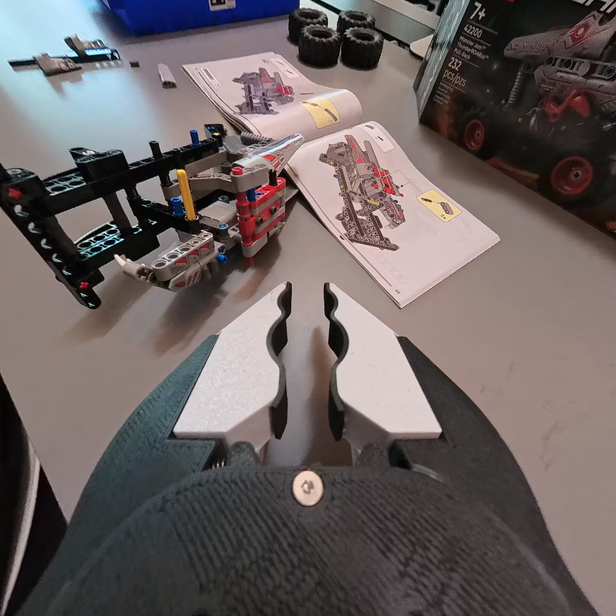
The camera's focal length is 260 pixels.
From where this photo was taken, how far away is the blue bin near (x=200, y=13), in mm?
The blue bin near (x=200, y=13) appears at a camera distance of 360 millimeters.

how far is the blue bin near (x=200, y=13) from the open instruction booklet near (x=383, y=206) in real life
I need it in mm.
The open instruction booklet near (x=383, y=206) and the blue bin near (x=200, y=13) are 405 millimeters apart.

Need depth of the grey-and-black sub-assembly near (x=63, y=58) from the camera. I need it in mm.
From the lens, the grey-and-black sub-assembly near (x=63, y=58) is about 296 millimeters away.

What depth does the camera see the open instruction booklet near (x=383, y=206) at, in mm?
The open instruction booklet near (x=383, y=206) sits 236 millimeters from the camera.

Need to know the nearer one: the surface at (x=209, y=184) or the surface at (x=290, y=147).
Comparing the surface at (x=209, y=184) and the surface at (x=290, y=147), the smaller distance from the camera belongs to the surface at (x=209, y=184).

depth of the surface at (x=276, y=133)
I need it in mm.
The range from the camera to the surface at (x=276, y=133) is 249 millimeters.

Judging from the image, how far is the surface at (x=593, y=567) from the grey-and-black sub-assembly near (x=63, y=58), in mm?
The actual distance between the surface at (x=593, y=567) and the grey-and-black sub-assembly near (x=63, y=58) is close to 615 millimeters.

nearer the camera? the surface at (x=452, y=483) or the surface at (x=258, y=177)
Of the two, the surface at (x=452, y=483) and the surface at (x=258, y=177), the one nearest the camera is the surface at (x=452, y=483).

